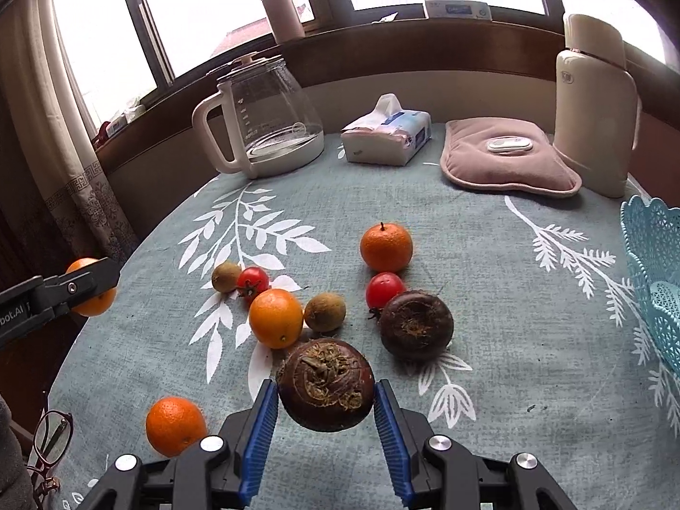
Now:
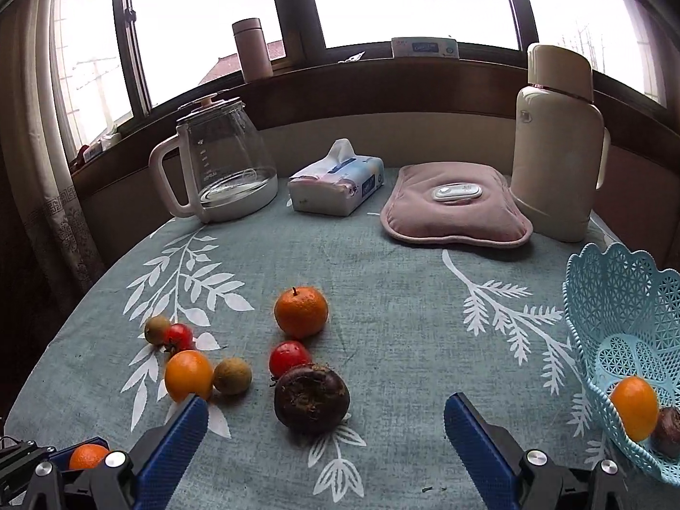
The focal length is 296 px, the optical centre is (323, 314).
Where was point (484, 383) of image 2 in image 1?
[563, 313]
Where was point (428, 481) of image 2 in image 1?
[530, 401]
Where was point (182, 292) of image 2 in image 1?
[245, 241]
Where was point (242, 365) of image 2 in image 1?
[337, 299]
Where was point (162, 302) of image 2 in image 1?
[223, 252]
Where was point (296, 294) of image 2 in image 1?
[383, 229]
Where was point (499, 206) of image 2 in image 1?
[550, 158]
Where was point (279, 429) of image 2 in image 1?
[383, 360]
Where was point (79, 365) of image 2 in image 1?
[133, 325]
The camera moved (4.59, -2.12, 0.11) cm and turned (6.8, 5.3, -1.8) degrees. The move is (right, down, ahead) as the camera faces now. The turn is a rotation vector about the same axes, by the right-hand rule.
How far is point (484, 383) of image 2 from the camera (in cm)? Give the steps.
Match in image 1: (563, 313)
Lens distortion: too large to triangulate
Depth by eye ≈ 16.5 cm
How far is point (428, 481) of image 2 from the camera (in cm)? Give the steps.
Match in image 1: (530, 401)
Lens distortion: too large to triangulate
Depth by eye ≈ 13.2 cm
